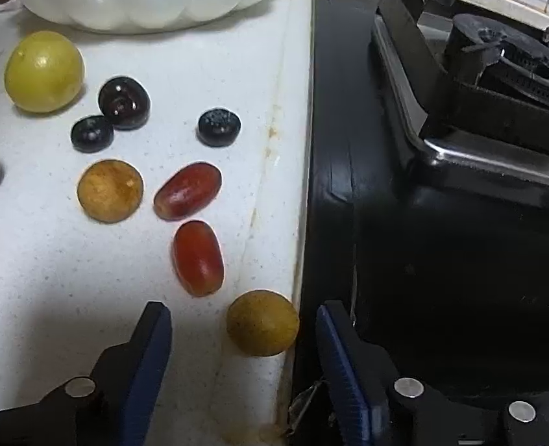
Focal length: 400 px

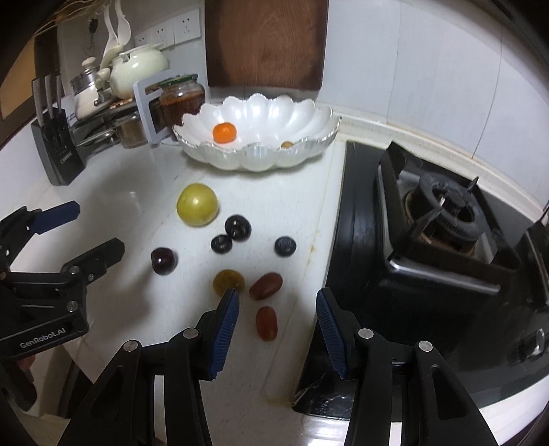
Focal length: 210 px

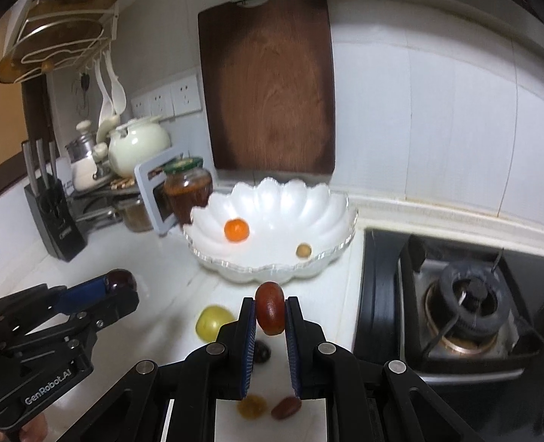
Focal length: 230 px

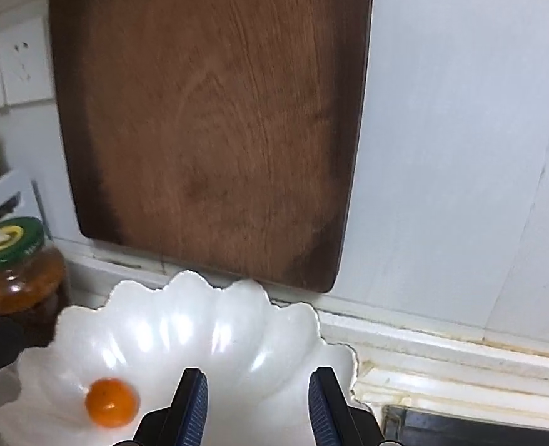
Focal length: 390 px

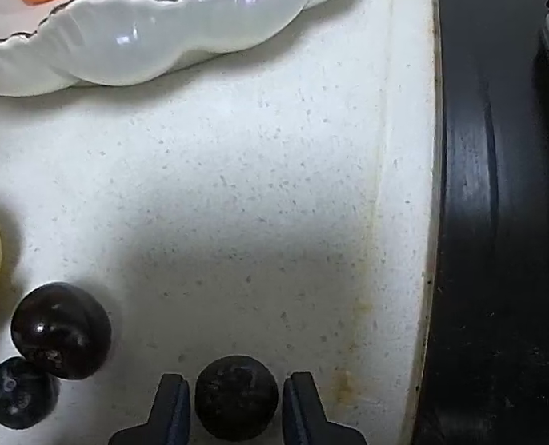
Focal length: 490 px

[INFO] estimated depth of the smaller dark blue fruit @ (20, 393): 121 millimetres.
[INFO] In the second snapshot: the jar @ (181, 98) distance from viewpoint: 323 millimetres.
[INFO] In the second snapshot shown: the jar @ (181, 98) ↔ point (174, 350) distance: 436 millimetres.
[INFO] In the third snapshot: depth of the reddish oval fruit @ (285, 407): 165 millimetres.
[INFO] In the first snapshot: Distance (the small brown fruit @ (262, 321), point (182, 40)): 244 millimetres.
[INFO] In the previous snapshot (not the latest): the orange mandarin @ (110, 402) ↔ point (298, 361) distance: 166 millimetres.
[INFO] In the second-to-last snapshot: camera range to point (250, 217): 302 millimetres.
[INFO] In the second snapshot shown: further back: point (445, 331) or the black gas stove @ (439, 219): The black gas stove @ (439, 219).
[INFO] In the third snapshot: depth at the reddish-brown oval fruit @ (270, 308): 112 millimetres.
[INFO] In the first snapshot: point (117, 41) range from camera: 273 millimetres.
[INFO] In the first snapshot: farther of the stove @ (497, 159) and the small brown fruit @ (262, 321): The stove.
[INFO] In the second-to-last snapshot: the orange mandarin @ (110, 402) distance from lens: 266 millimetres.
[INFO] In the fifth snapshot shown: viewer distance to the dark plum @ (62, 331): 121 millimetres.
